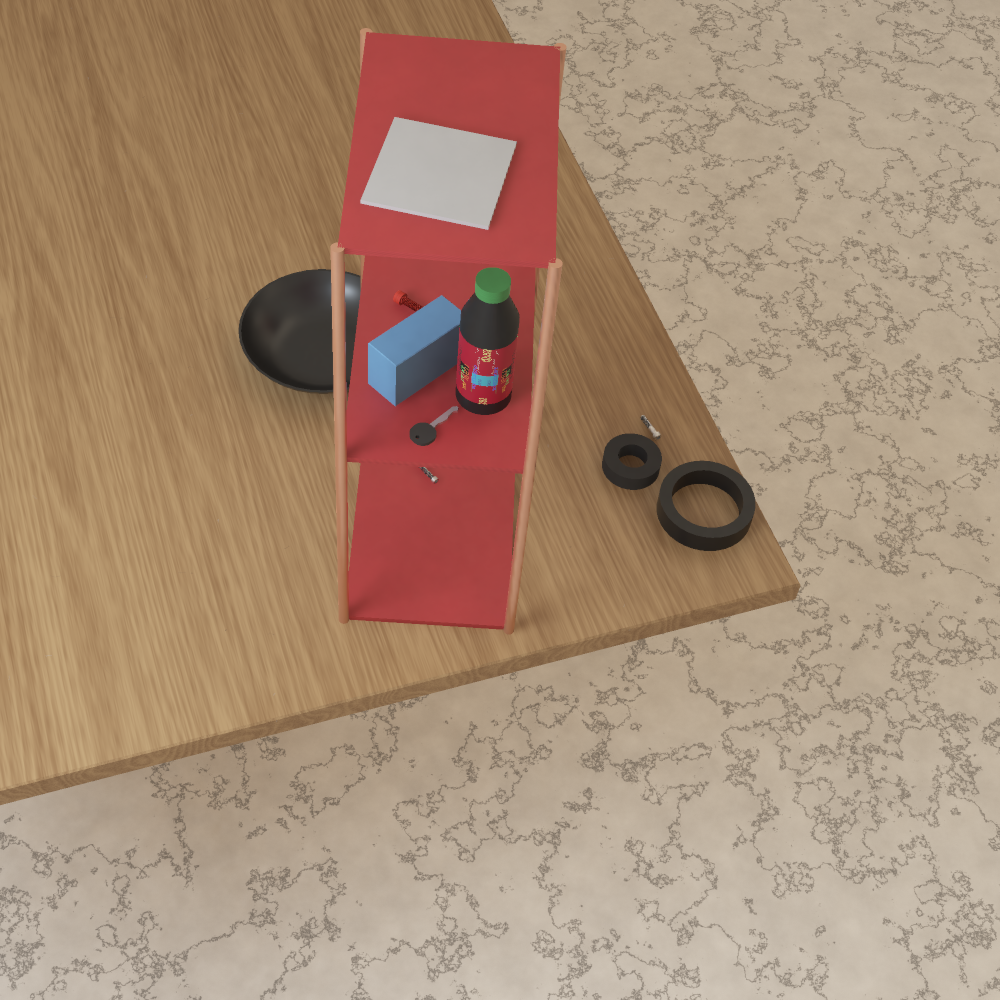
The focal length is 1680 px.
Judging by eye, the bottle at (487, 345) is 1.44 m from the camera.
The key at (429, 430) sits 1.49 m from the camera.
From the lens, the block at (415, 351) is about 1.48 m away.
